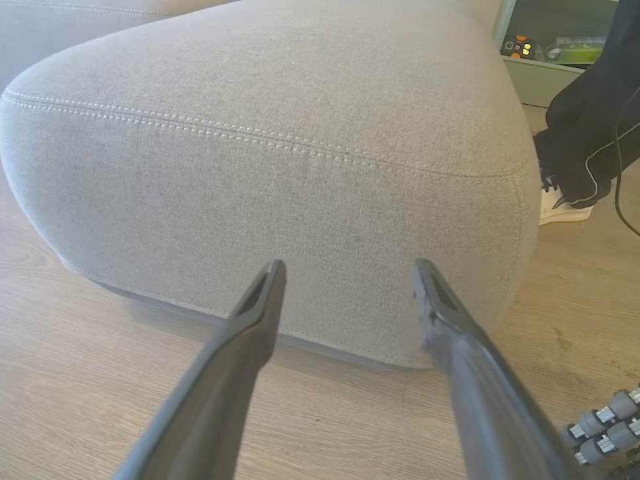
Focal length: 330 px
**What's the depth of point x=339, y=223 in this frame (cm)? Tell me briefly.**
Roughly 25.7 centimetres from the viewpoint.

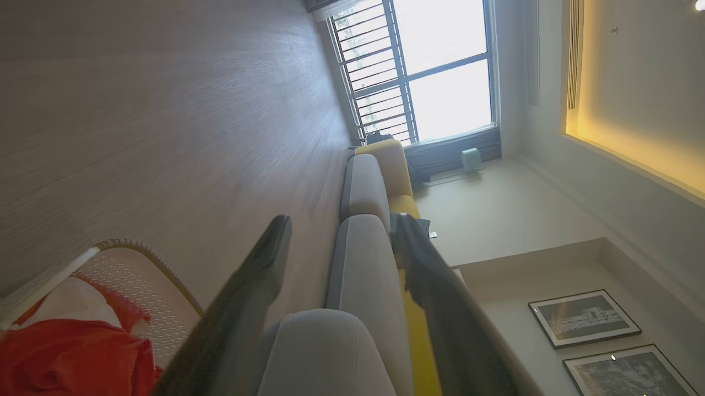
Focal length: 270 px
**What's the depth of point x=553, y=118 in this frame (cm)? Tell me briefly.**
Roughly 272.5 centimetres from the viewpoint.

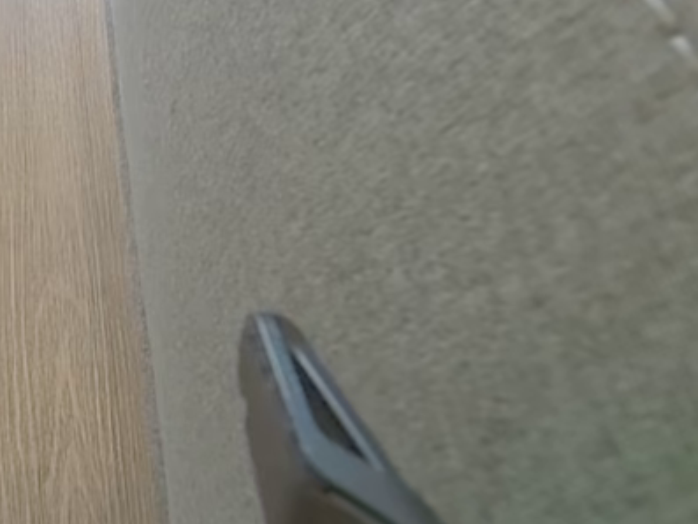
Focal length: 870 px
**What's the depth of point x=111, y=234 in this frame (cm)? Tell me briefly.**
Roughly 45.1 centimetres from the viewpoint.

